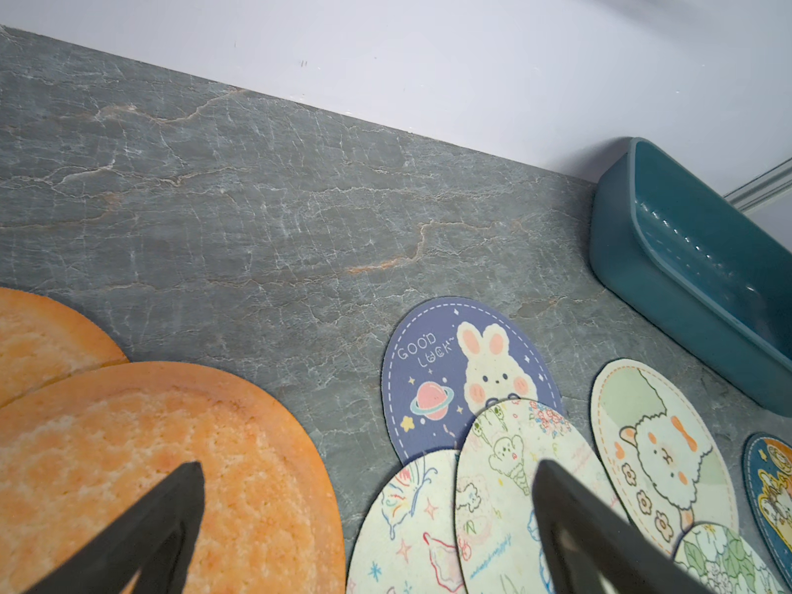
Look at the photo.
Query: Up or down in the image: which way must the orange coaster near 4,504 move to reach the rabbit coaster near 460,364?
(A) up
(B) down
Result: A
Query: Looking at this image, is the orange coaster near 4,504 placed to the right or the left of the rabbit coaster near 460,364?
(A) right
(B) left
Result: B
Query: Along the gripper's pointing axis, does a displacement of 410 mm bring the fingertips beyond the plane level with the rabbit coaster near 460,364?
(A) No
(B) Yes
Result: B
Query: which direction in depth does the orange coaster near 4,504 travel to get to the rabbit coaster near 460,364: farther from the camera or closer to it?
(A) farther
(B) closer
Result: A
